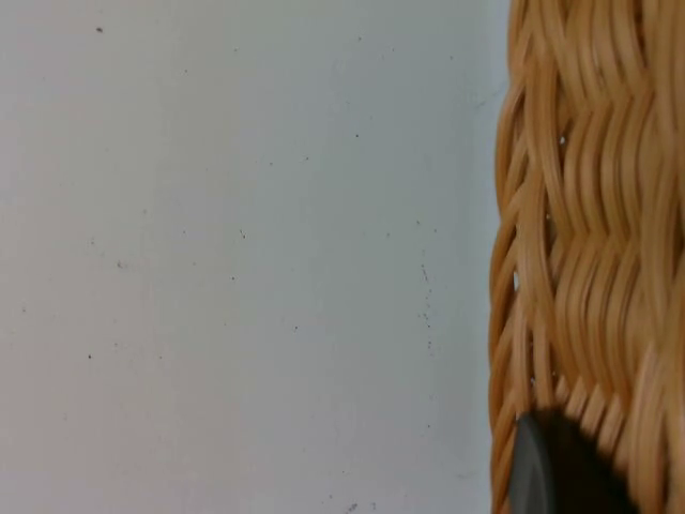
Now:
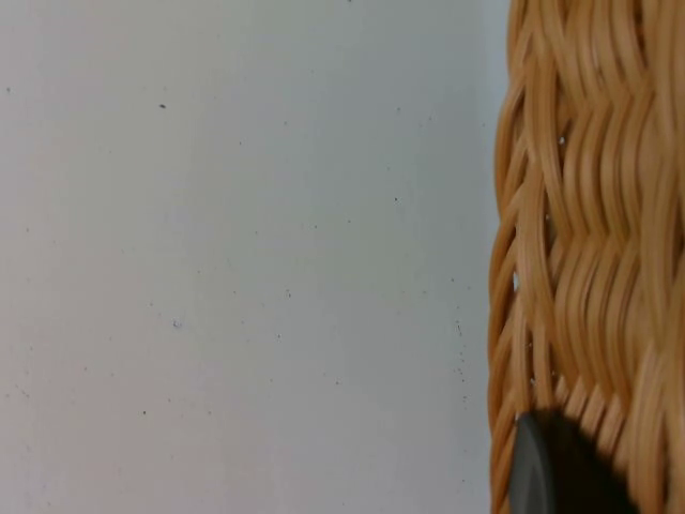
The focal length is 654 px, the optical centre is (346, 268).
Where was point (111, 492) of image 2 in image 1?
[56, 440]
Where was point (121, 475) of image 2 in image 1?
[66, 423]
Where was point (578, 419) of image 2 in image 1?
on the gripper
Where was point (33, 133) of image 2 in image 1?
out of view
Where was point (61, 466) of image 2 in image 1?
[0, 413]
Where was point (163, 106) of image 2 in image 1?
[101, 30]
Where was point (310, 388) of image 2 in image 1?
[268, 334]
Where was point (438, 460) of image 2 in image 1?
[403, 408]
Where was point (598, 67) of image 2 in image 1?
moved
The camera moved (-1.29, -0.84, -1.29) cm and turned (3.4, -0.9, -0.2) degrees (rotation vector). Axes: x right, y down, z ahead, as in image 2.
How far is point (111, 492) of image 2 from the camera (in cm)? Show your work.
Same point in image 1: (56, 440)
Lens distortion: small
Without the rotation = (56, 440) rotated by (-3.4, 0.9, 0.2) degrees = (63, 480)
Parallax in x = 63 - 111 = -48 px
Pixels from centre = 63 - 346 = -283 px
Depth = (focal length × move right - pixels from centre × move ahead) / parallax = (654 × (-1.29) - (-283) × (-1.29)) / (-48) = (-843.66 - 365.07) / (-48) = -1208.73 / (-48) = 25.2 cm
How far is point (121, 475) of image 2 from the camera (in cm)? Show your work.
Same point in image 1: (66, 423)
Lens distortion: small
Without the rotation = (66, 423) rotated by (-3.4, 0.9, 0.2) degrees = (73, 462)
Parallax in x = 73 - 121 = -48 px
Pixels from centre = 73 - 346 = -273 px
Depth = (focal length × move right - pixels from centre × move ahead) / parallax = (654 × (-1.29) - (-273) × (-1.29)) / (-48) = (-843.66 - 352.17) / (-48) = -1195.83 / (-48) = 24.9 cm
